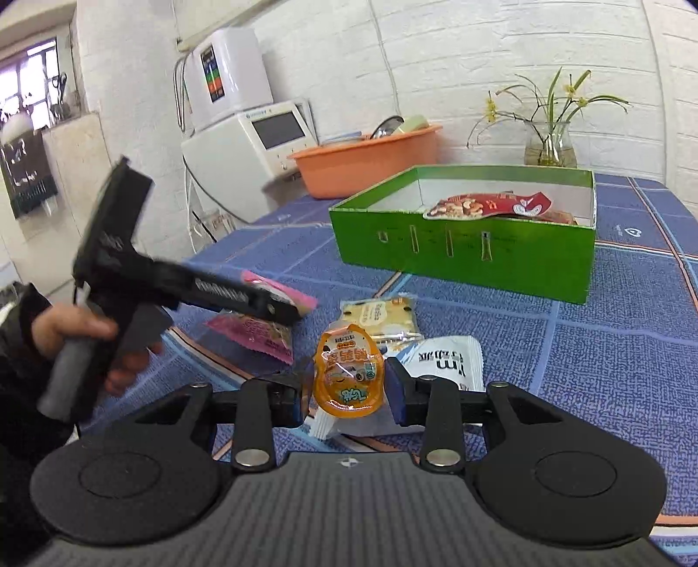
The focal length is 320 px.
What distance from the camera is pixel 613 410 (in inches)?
5.32

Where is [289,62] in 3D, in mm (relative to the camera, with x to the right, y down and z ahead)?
(-192, -686, 827)

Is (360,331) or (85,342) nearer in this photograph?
(360,331)

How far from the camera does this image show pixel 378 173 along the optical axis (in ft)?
1.94

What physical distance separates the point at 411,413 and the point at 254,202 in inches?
35.38

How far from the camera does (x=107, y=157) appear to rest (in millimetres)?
816

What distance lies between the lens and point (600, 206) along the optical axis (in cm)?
37.5

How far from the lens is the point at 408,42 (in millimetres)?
620

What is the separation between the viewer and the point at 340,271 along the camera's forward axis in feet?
1.24

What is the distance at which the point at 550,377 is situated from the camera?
0.573 ft

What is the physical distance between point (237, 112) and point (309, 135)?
232mm

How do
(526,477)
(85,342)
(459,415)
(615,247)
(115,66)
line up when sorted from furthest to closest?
(115,66) → (615,247) → (85,342) → (459,415) → (526,477)

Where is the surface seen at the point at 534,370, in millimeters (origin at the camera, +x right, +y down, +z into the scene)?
(120, 57, 184)

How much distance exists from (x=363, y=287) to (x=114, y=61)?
123.7cm

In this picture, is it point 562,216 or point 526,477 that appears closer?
point 526,477

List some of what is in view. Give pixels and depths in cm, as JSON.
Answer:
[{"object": "pink bag", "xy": [258, 332], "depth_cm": 25.6}, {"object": "green box", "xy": [463, 253], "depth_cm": 27.6}, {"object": "plant", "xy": [546, 141], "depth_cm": 48.2}, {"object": "orange basin", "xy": [367, 164], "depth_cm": 58.7}, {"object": "white packet", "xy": [449, 364], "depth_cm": 18.1}, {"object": "red nut bag", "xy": [489, 204], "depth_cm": 25.7}]

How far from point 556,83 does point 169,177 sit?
1.23m

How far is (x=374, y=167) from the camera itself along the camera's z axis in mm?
585
